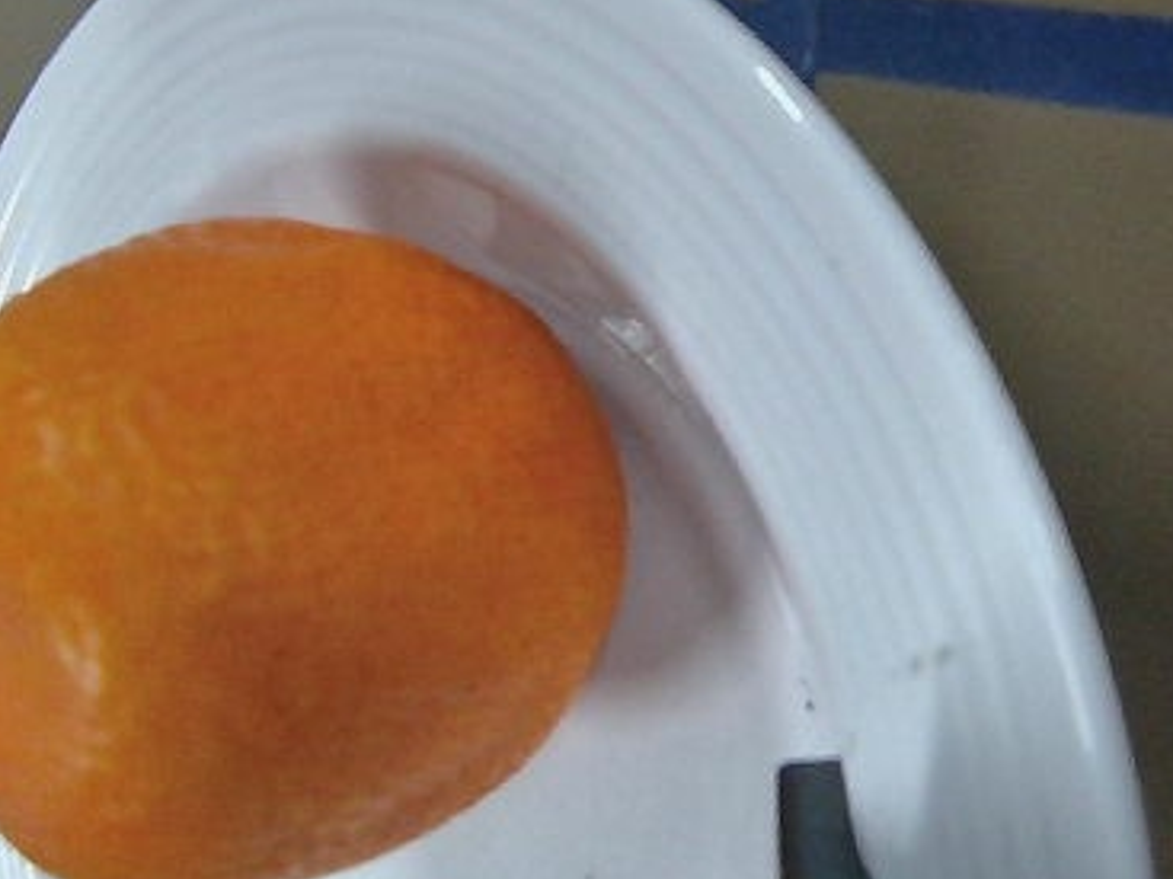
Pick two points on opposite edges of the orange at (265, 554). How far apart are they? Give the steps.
Real size ≈ 7.1 cm
Edge pixels: (159, 235), (365, 854)
Apparent size = sqrt((365 - 159)^2 + (854 - 235)^2) = 652 px
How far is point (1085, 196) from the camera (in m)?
0.15
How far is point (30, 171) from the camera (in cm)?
21.2
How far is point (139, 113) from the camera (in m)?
0.19
